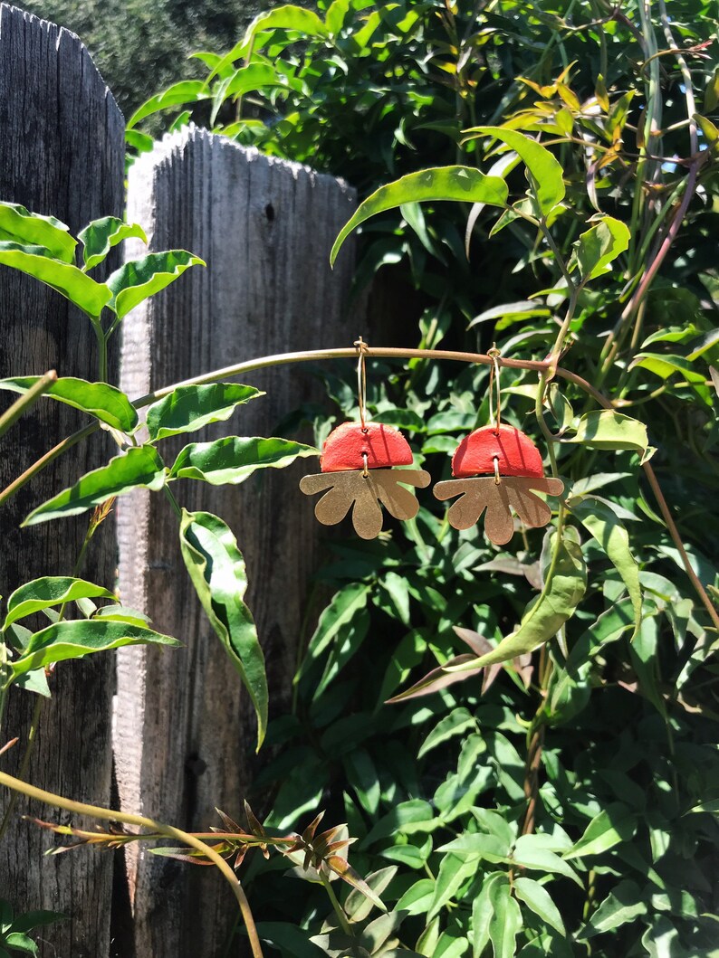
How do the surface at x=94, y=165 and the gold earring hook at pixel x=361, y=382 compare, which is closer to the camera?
The gold earring hook at pixel x=361, y=382

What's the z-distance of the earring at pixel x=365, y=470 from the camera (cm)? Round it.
35 cm

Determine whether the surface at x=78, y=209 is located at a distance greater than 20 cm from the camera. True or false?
True

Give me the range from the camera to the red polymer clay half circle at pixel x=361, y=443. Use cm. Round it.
35 cm

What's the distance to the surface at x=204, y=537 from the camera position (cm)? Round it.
33 cm

